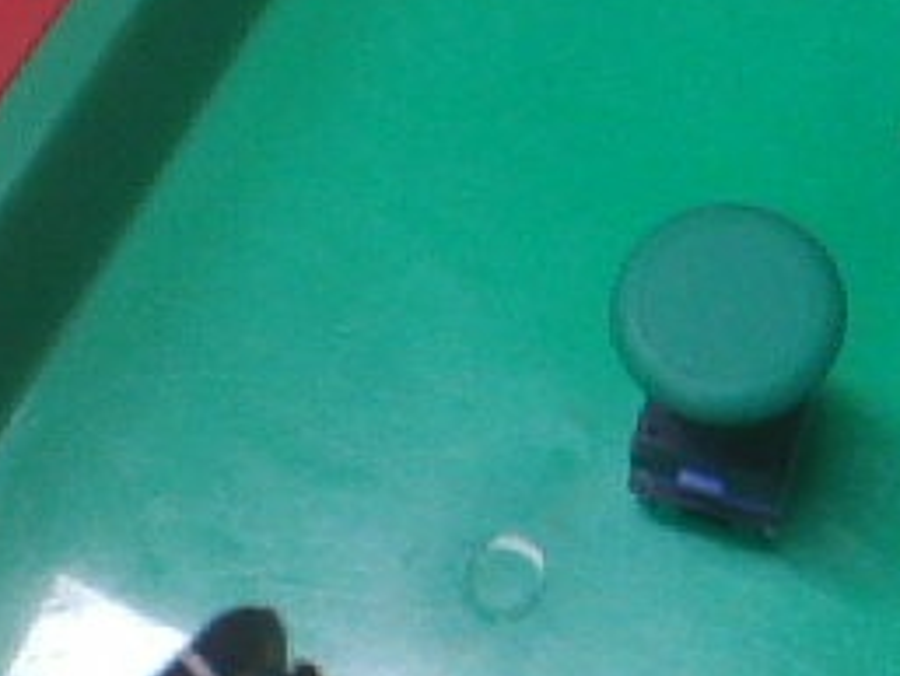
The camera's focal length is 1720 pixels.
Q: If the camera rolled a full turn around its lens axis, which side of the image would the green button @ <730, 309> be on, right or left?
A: right
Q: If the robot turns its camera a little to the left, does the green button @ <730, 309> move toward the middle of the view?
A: no
